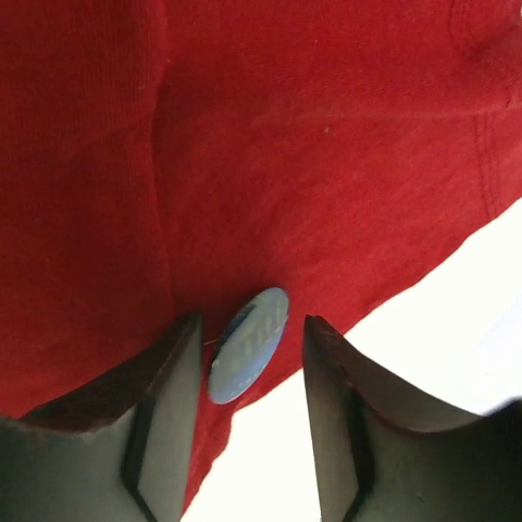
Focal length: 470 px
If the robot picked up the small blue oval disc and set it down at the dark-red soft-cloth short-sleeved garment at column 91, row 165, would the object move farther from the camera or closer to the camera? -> closer
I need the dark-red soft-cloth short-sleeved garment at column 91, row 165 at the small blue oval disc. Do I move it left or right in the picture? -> right
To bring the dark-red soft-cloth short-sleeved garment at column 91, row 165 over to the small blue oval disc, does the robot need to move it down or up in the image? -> down
